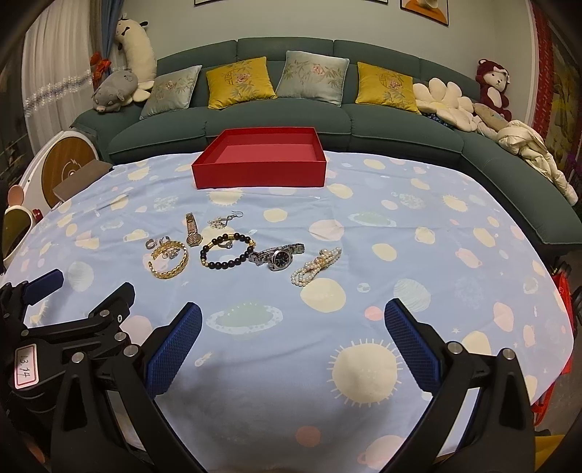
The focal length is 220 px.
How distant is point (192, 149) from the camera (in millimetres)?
1000

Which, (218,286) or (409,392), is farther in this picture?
(218,286)

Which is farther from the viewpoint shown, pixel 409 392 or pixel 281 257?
pixel 281 257

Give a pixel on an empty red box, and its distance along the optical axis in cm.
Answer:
(260, 170), 36.6 cm

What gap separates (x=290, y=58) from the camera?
3.732 ft

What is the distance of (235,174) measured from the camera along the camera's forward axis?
37.1 cm

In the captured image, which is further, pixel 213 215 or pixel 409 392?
pixel 213 215

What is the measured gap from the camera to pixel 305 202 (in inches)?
13.83

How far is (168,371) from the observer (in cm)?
6.9

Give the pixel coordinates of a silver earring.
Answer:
(224, 219)

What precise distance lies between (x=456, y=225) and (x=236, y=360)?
38.8 centimetres

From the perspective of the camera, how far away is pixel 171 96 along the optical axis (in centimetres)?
110.5

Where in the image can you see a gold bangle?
(169, 260)

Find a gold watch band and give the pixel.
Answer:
(193, 229)

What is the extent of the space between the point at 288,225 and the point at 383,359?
0.208 m

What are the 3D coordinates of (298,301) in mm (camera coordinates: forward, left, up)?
(222, -8, -67)

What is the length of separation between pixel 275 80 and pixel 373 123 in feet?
2.435

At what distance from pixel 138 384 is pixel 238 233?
250 millimetres

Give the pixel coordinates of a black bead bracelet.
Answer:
[227,250]

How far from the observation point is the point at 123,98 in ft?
2.999

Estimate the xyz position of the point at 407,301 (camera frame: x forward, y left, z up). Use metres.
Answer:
(0.216, -0.128, -0.072)

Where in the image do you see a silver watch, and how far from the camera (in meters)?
(278, 255), 0.259 meters

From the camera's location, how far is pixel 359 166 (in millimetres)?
464
